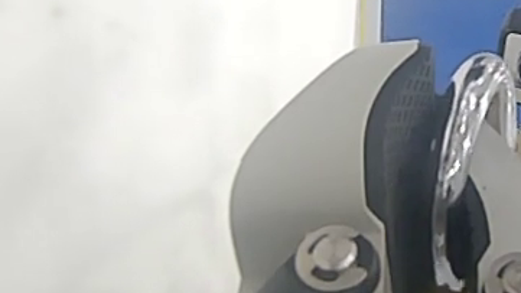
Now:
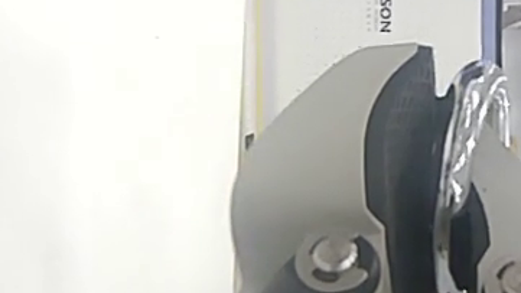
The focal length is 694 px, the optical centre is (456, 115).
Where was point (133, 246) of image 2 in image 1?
[267, 72]
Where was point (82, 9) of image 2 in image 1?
out of view
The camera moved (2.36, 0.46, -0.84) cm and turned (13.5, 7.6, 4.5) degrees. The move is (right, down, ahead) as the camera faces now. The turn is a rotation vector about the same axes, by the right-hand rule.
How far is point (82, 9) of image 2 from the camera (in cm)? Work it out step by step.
Match in image 1: out of view, so can't triangulate
Estimated depth ≈ 33.8 cm
